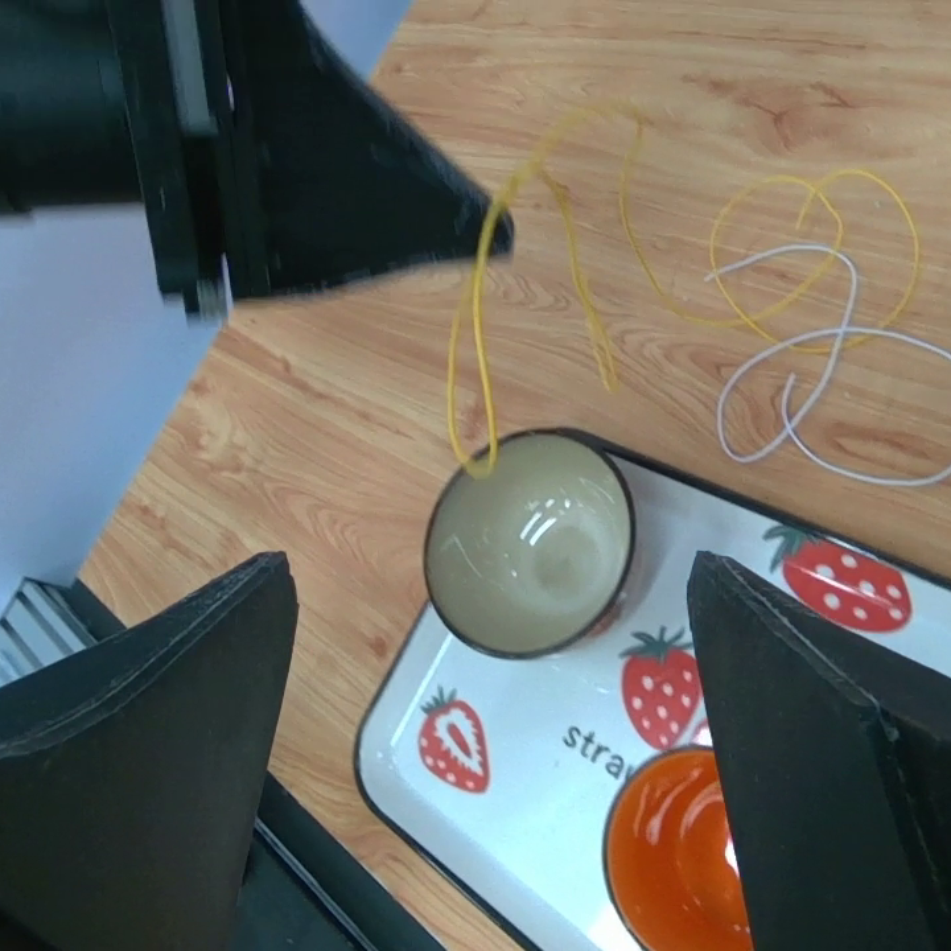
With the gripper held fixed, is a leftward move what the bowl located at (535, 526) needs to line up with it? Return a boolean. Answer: true
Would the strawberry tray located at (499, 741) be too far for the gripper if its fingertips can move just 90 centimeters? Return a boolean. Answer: false
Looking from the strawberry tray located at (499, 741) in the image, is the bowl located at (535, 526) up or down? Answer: up
